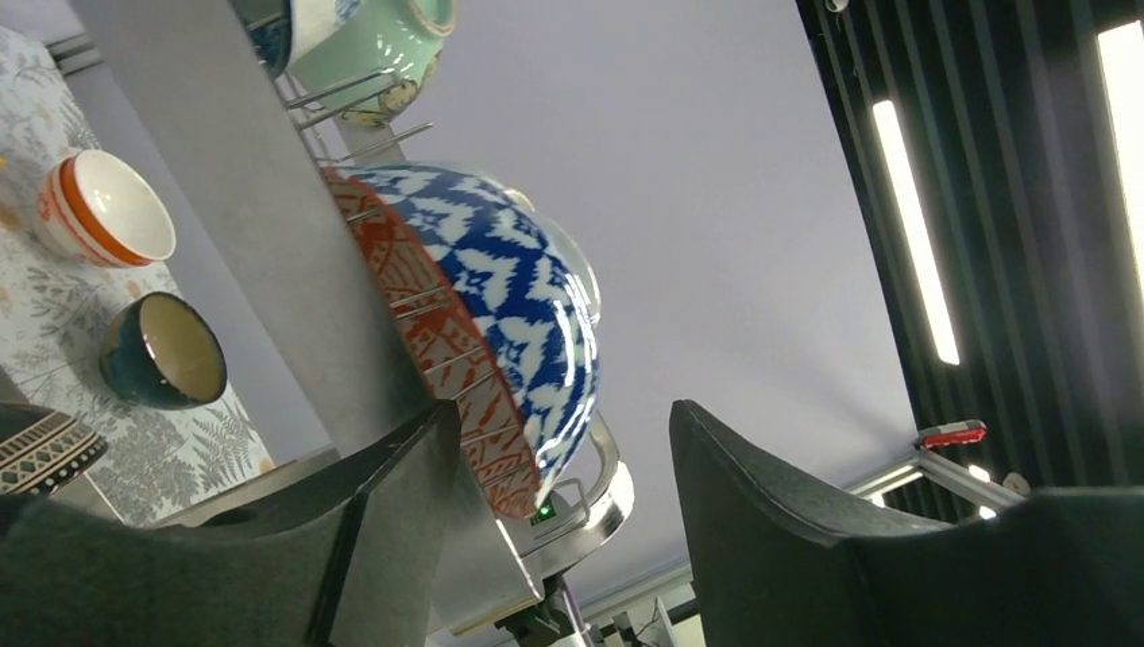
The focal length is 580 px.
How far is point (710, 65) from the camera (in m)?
0.815
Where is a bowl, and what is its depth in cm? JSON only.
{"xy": [180, 343], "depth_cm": 62.1}
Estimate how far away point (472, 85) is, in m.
0.797
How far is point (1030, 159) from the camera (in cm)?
185.9
